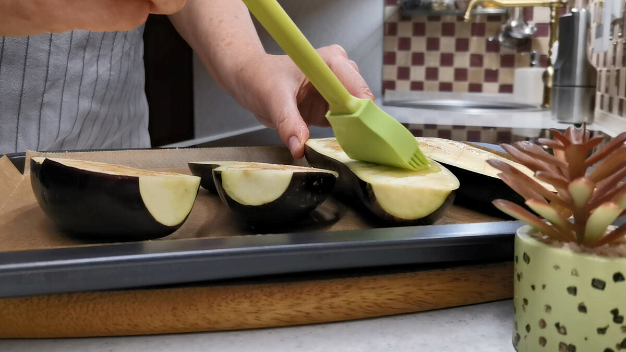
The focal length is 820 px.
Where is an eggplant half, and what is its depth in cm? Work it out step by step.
Pixel: (112, 198)
Edges: (33, 189), (191, 208)
Size in pixels = sqrt((191 - 33)^2 + (208 - 189)^2) = 159 px
Real size: about 10.1 cm
Distance = focal length * real size / size in pixels = 820 * 10.1 / 159 = 52.1 cm
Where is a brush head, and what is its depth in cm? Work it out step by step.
Pixel: (376, 137)
Edges: (326, 114), (429, 164)
Size in pixels = sqrt((429 - 326)^2 + (164 - 114)^2) = 114 px
Real size: about 8.1 cm
Distance = focal length * real size / size in pixels = 820 * 8.1 / 114 = 58.3 cm
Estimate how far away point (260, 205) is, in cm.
53.4
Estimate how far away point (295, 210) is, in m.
0.54
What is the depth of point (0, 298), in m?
0.45
